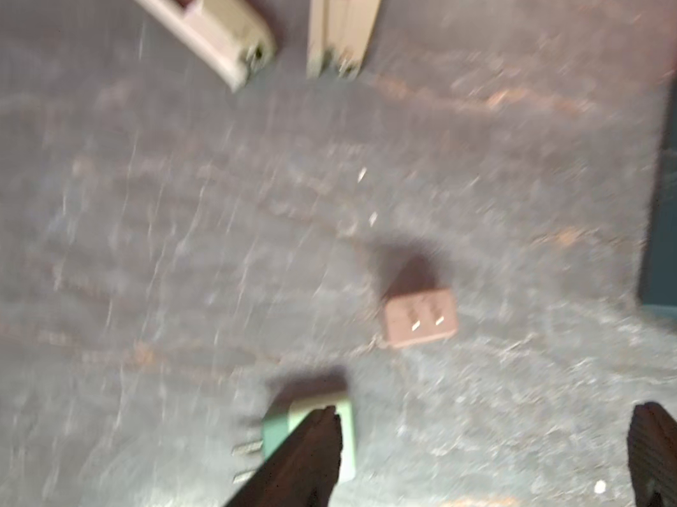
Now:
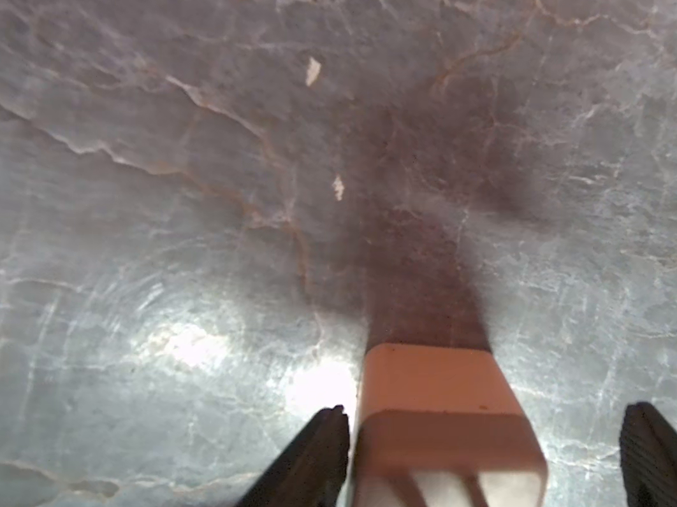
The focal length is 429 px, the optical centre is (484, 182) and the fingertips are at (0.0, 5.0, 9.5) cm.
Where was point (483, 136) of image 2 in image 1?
[431, 194]
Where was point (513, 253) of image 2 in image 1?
[448, 243]
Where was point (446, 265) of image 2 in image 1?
[418, 251]
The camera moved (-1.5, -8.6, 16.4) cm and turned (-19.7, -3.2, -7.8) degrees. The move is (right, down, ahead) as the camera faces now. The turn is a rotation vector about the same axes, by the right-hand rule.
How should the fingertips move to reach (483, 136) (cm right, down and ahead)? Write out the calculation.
Match in image 1: (431, 194)
Lens distortion: small
With the camera's turn undone = (431, 194) rotated by (19.7, 3.2, 7.8) degrees = (462, 36)
Parallax in y = 36 - 136 = -100 px
Pixels from centre = 36 - 182 = -146 px
Depth = (focal length * move down - pixels from centre * move ahead) / parallax = (429 * (-8.6) - (-146) * 16.4) / (-100) = (-3689.4 - (-2394.4)) / (-100) = -1295 / (-100) = 12.9 cm
Right of the camera = (x - centre x) * depth / focal length = (483 - 484) * 12.9 / 429 = 0.0 cm
Down from the camera = (y - centre y) * depth / focal length = (136 - 182) * 12.9 / 429 = -1.4 cm
Offset = (right, down, depth) - fingertips = (0.0, -1.4, 12.9) - (0.0, 5.0, 9.5) = (0.0, -6.4, 3.4) cm
Is that point where the fingertips would close? no
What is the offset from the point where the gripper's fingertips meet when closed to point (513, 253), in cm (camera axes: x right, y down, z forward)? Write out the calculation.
Match in image 1: (448, 243)
Lens distortion: small
With the camera's turn undone = (448, 243) rotated by (19.7, 3.2, 7.8) degrees = (474, 90)
Parallax in y = 90 - 253 = -163 px
Pixels from centre = 90 - 182 = -92 px
Depth = (focal length * move down - pixels from centre * move ahead) / parallax = (429 * (-8.6) - (-92) * 16.4) / (-163) = (-3689.4 - (-1508.8)) / (-163) = -2180.6 / (-163) = 13.4 cm
Right of the camera = (x - centre x) * depth / focal length = (513 - 484) * 13.4 / 429 = 0.9 cm
Down from the camera = (y - centre y) * depth / focal length = (253 - 182) * 13.4 / 429 = 2.2 cm
Offset = (right, down, depth) - fingertips = (0.9, 2.2, 13.4) - (0.0, 5.0, 9.5) = (0.9, -2.8, 3.9) cm
Is that point where the fingertips would close? no
